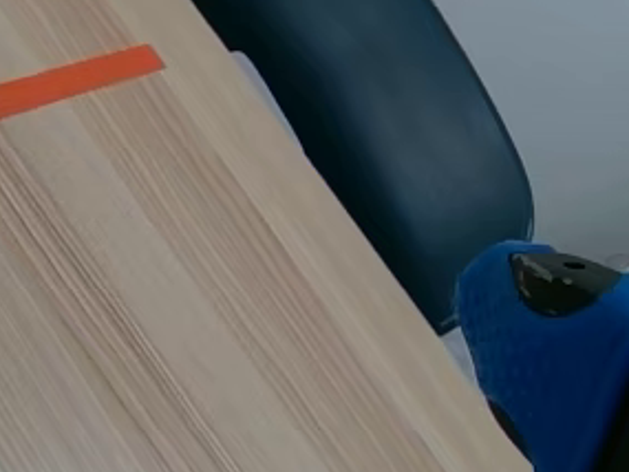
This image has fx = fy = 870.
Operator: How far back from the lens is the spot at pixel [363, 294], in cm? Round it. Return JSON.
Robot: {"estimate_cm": 57}
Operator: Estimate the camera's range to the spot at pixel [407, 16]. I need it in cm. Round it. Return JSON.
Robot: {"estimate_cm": 65}
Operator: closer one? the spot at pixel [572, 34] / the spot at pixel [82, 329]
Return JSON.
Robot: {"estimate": "spot at pixel [82, 329]"}
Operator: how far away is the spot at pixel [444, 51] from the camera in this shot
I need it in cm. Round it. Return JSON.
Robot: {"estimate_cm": 65}
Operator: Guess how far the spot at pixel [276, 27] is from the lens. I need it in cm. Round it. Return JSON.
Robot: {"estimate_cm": 64}
